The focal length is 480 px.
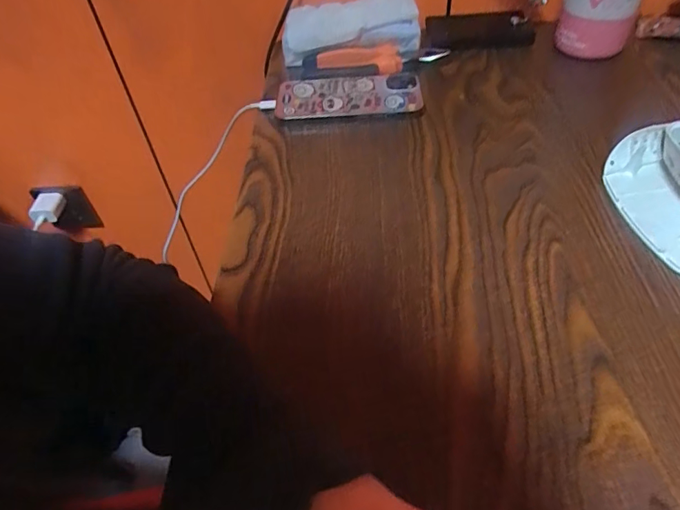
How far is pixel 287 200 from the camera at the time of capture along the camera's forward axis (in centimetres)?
37.6

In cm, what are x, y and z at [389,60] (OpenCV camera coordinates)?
(4.7, -18.6, 46.1)

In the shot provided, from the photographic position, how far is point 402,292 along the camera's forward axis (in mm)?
314

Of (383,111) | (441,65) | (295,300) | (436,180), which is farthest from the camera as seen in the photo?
(441,65)

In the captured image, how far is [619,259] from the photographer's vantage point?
32.0cm

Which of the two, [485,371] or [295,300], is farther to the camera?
[295,300]

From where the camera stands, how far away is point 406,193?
0.373 metres

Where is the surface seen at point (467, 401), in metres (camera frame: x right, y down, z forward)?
(0.071, 0.081, 0.268)

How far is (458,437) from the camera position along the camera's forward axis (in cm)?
25.5

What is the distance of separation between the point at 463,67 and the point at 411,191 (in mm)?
186

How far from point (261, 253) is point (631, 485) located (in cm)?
25.3

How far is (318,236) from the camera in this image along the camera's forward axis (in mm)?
350

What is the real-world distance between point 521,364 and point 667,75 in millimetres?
358

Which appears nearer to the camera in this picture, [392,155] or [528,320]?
[528,320]

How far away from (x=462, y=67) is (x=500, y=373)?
0.325 m

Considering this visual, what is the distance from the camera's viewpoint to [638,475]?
0.235 m

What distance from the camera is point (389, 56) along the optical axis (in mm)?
466

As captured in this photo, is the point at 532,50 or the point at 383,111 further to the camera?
the point at 532,50

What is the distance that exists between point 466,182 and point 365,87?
14.5 cm

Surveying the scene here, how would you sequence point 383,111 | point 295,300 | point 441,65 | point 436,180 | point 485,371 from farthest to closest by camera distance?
point 441,65 → point 383,111 → point 436,180 → point 295,300 → point 485,371

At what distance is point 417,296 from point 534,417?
0.319ft

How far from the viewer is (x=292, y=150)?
41.7 cm

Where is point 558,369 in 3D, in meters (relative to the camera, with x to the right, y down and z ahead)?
(0.125, 0.065, 0.274)
